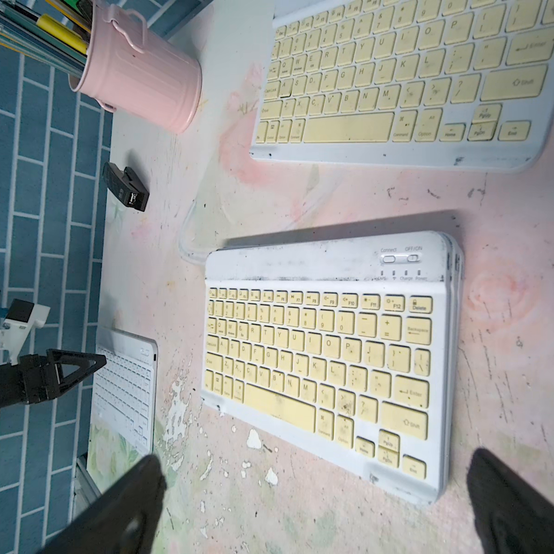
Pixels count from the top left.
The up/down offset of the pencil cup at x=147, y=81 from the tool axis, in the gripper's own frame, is 12.4 cm up.
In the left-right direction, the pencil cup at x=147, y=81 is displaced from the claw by 18.5 cm to the left.
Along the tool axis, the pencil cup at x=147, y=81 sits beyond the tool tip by 34.9 cm.
